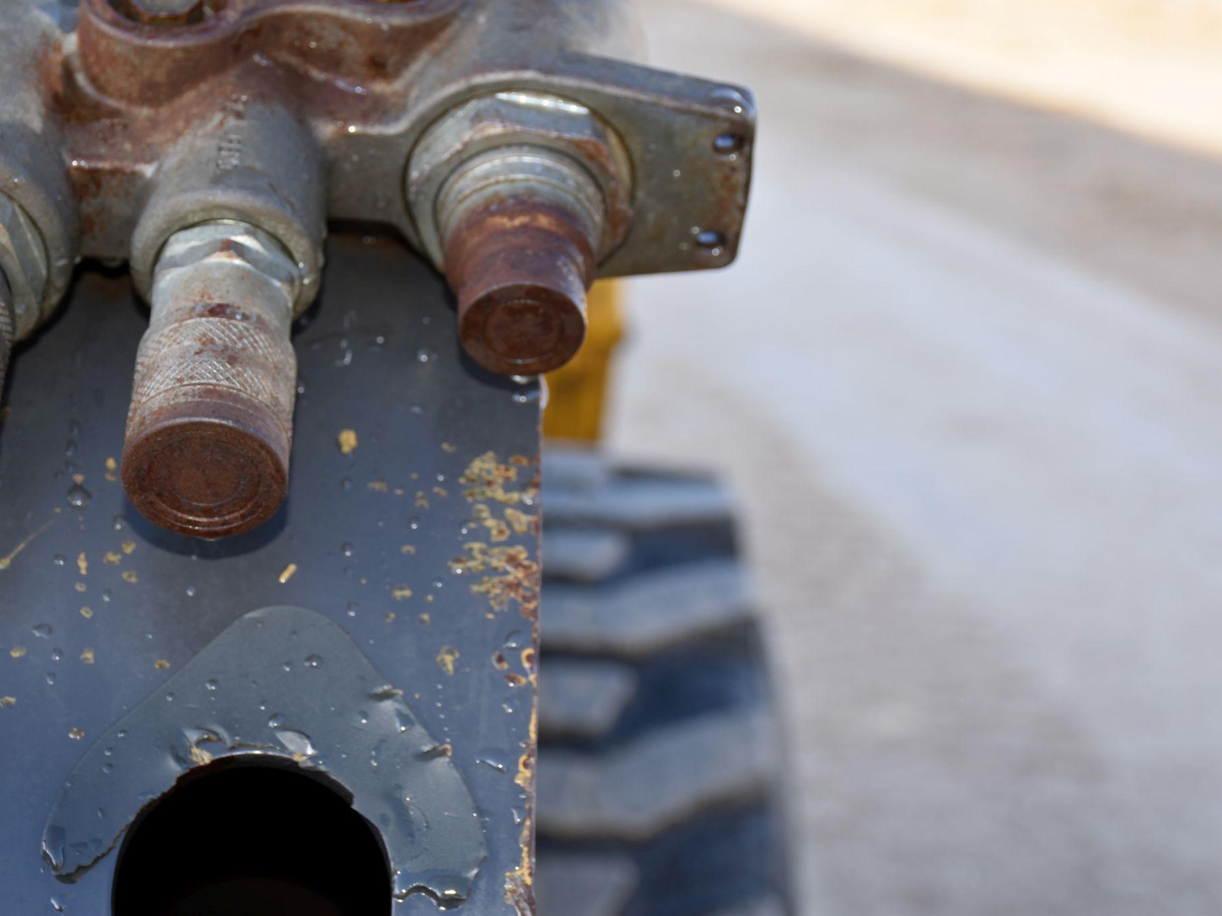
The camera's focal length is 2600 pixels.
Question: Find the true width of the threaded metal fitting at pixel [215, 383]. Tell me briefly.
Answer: About 1.1 inches, judging by the image.

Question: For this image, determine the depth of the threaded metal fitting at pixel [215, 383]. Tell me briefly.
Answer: Looks like 18.9 inches.

